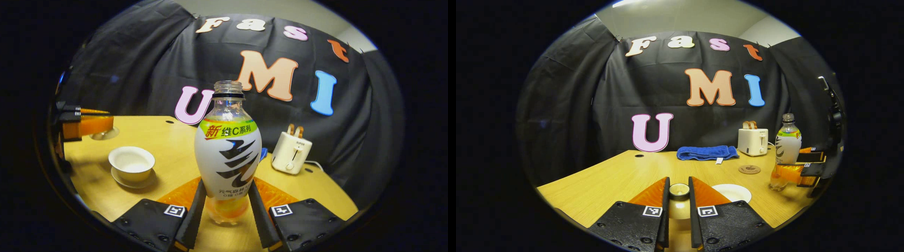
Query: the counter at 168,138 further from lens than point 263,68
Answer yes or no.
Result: no
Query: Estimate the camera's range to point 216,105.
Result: Depth: 4.1 in.
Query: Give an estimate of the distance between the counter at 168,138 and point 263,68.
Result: Just about 29.4 in.
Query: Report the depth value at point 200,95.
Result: That's 32.0 in.
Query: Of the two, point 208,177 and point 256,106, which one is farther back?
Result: Point 256,106.
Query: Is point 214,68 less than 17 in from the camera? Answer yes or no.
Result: no
